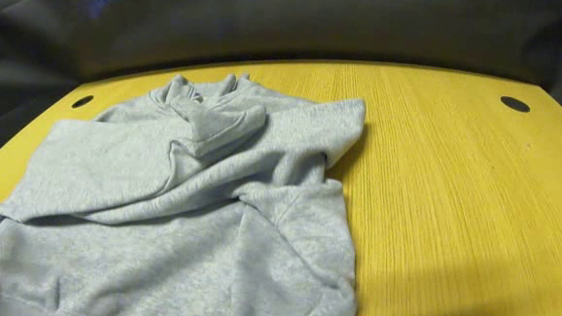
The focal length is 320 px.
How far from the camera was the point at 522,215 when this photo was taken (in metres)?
0.235

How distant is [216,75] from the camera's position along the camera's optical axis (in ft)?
1.958

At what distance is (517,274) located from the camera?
0.600 feet

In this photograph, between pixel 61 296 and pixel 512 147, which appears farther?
pixel 512 147

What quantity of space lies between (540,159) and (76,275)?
1.756 feet

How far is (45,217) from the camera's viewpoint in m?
0.270

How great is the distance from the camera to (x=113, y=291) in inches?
7.42

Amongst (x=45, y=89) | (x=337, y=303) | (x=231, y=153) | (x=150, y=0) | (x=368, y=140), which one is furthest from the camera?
(x=45, y=89)

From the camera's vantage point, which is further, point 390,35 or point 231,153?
point 390,35

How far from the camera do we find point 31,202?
0.259 metres

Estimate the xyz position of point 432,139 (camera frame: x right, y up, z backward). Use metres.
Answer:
(0.183, 0.031, -0.350)

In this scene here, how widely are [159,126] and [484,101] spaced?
50.5cm

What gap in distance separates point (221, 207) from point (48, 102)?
2.414 ft

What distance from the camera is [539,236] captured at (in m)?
0.210

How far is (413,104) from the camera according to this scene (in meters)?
0.431

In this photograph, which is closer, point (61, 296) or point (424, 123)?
point (61, 296)

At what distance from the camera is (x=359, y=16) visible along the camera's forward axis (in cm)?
52.0

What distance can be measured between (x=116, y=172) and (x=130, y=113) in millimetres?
190

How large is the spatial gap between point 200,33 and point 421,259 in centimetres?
60.0

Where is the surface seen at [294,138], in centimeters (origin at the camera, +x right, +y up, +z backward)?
(1.4, 2.4, -33.1)

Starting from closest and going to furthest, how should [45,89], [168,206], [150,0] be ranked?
[168,206], [150,0], [45,89]

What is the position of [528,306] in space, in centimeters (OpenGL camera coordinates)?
(19.3, -11.8, -15.6)

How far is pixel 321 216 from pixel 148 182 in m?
0.158
